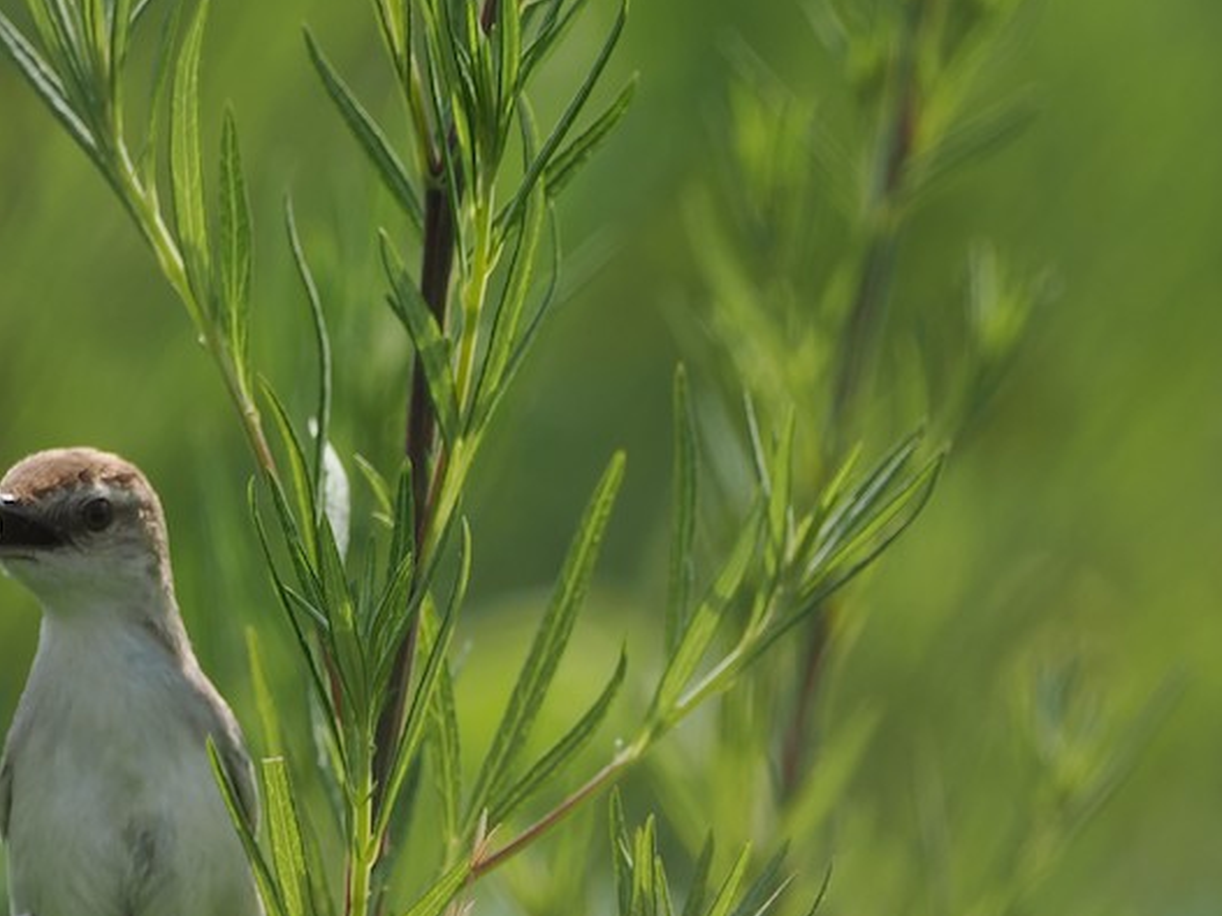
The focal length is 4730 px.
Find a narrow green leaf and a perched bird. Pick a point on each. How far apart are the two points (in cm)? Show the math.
Narrow green leaf: pixel (550, 636), depth ≈ 51.3 cm
Perched bird: pixel (100, 875), depth ≈ 55.6 cm
Difference in the image plane ≈ 5.7 cm
Depth difference = 55.6 - 51.3 = 4.3 cm
Total distance = sqrt(difference in the image plane^2 + depth difference^2) = sqrt(5.7^2 + 4.3^2) = 7.1 cm
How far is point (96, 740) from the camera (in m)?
0.570
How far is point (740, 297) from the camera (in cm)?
69.1
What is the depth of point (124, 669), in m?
0.573
